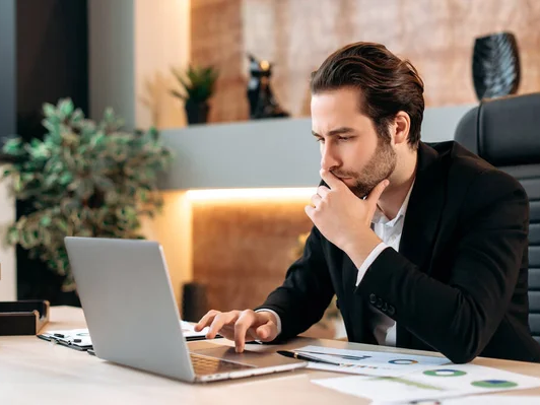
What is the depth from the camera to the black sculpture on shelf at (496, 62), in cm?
430.8
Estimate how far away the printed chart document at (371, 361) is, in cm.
219.5
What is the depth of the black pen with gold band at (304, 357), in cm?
225.4
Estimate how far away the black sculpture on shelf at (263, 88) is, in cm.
540.8
